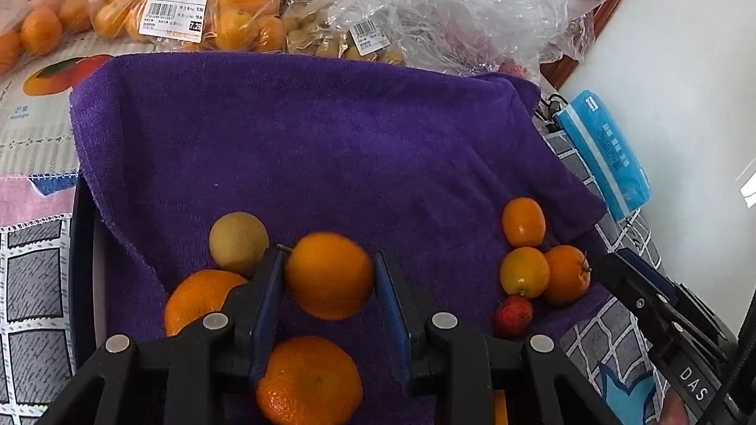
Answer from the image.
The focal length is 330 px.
Q: I'm wondering how far the orange mandarin near (330, 277) is from the red strawberry near (514, 315). Answer in inches.
A: 4.8
Q: I'm curious how wide the orange mandarin is. Answer in inches.
A: 1.2
Q: Hey, which is nearer the camera, the yellow-brown round fruit or the purple towel?
A: yellow-brown round fruit
Q: Distance between the purple towel near (308, 134) and the yellow-brown round fruit near (238, 242) please
Answer in inches.
A: 3.8
